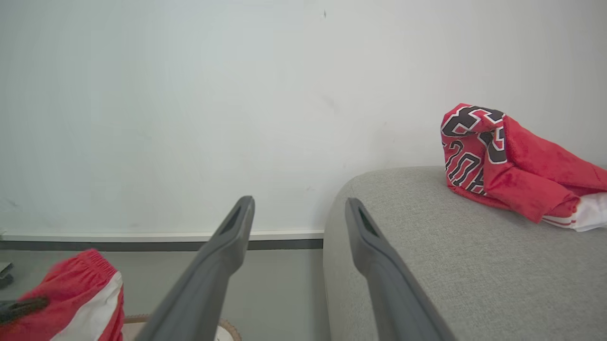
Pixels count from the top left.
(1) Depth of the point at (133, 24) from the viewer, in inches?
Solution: approx. 16.3 inches
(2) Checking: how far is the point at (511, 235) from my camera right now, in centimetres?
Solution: approx. 24.6 centimetres
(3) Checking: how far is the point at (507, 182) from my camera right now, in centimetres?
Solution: approx. 26.3 centimetres
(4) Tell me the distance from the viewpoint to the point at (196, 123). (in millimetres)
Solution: approx. 516 millimetres
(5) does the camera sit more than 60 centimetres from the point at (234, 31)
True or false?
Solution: false
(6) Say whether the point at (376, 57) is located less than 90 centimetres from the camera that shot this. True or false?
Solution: true
